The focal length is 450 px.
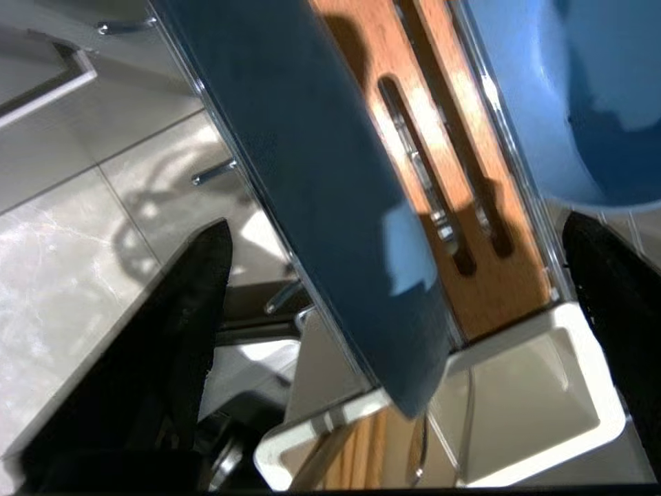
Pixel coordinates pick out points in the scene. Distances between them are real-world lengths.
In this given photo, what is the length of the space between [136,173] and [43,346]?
14.73 inches

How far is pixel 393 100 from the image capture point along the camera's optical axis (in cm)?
17.1

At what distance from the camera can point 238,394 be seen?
0.578 meters

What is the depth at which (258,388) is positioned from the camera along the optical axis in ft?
1.878

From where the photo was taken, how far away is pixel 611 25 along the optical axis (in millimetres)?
176

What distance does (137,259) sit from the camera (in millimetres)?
791

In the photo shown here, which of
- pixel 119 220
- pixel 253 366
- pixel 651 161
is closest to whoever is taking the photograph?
pixel 651 161

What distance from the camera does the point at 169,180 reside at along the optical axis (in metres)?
0.754

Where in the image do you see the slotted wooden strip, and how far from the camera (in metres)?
(467, 206), 0.176 metres

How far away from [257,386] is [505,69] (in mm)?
485

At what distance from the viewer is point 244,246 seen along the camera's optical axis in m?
0.779

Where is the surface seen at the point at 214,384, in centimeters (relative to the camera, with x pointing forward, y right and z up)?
(58.3, -14.7, -17.5)

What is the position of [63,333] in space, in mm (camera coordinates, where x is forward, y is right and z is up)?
(833, -476, -153)

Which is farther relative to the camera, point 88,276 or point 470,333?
point 88,276

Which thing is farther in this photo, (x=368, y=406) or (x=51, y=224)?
(x=51, y=224)

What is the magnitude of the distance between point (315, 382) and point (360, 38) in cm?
17.0

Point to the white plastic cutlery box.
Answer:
[565, 386]

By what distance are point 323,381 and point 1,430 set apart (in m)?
0.947

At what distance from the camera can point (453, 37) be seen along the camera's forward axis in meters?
0.157
